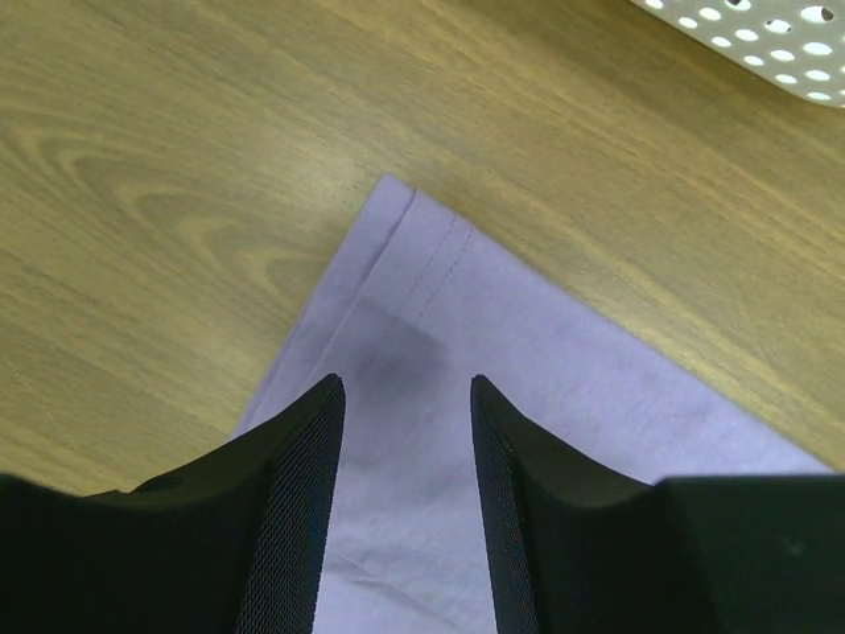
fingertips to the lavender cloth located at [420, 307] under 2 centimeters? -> no
